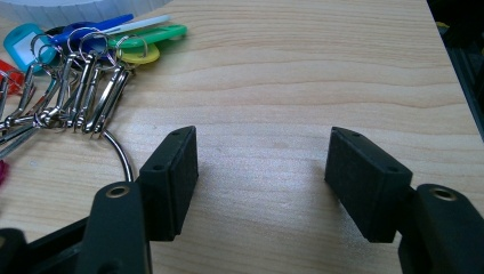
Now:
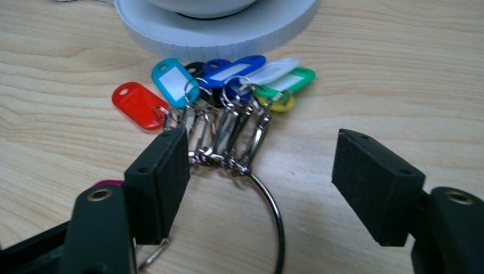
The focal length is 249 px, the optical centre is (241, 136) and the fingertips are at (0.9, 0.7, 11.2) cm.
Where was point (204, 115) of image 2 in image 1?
[59, 77]
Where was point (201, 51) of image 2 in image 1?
[62, 13]
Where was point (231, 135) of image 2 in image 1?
[81, 93]
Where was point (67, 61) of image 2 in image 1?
out of view
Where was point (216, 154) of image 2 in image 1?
[63, 114]
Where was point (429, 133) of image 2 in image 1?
[299, 75]
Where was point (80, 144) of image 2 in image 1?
out of view
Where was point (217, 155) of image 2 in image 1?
[64, 115]
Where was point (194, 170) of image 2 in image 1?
[42, 136]
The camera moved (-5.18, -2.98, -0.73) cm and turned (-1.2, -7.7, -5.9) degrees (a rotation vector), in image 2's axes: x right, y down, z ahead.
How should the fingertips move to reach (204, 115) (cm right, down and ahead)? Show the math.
Same point in image 1: (59, 77)
Lens distortion: small
Without the rotation = (59, 77) rotated by (1.2, 7.7, 5.9) degrees = (112, 61)
Parallax in x = 112 - 204 = -92 px
Pixels from centre = 112 - 241 = -129 px
Depth = (focal length × move right - pixels from centre × move ahead) / parallax = (249 × (-5.18) - (-129) × (-0.73)) / (-92) = (-1289.82 - 94.17) / (-92) = -1383.99 / (-92) = 15.0 cm
Right of the camera = (x - centre x) × depth / focal length = (204 - 241) × 15.0 / 249 = -2.2 cm
Down from the camera = (y - centre y) × depth / focal length = (115 - 136) × 15.0 / 249 = -1.3 cm
Offset = (right, down, depth) - fingertips = (-2.2, -1.3, 15.0) - (0.9, 0.7, 11.2) = (-3.1, -2.0, 3.8) cm
Between the fingers? no
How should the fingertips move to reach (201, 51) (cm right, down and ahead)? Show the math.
Same point in image 1: (62, 13)
Lens distortion: small
Without the rotation = (62, 13) rotated by (1.2, 7.7, 5.9) degrees = (119, 1)
Parallax in x = 119 - 201 = -82 px
Pixels from centre = 119 - 241 = -122 px
Depth = (focal length × move right - pixels from centre × move ahead) / parallax = (249 × (-5.18) - (-122) × (-0.73)) / (-82) = (-1289.82 - 89.06) / (-82) = -1378.88 / (-82) = 16.8 cm
Right of the camera = (x - centre x) × depth / focal length = (201 - 241) × 16.8 / 249 = -2.7 cm
Down from the camera = (y - centre y) × depth / focal length = (51 - 136) × 16.8 / 249 = -5.7 cm
Offset = (right, down, depth) - fingertips = (-2.7, -5.7, 16.8) - (0.9, 0.7, 11.2) = (-3.6, -6.4, 5.6) cm
Between the fingers? no
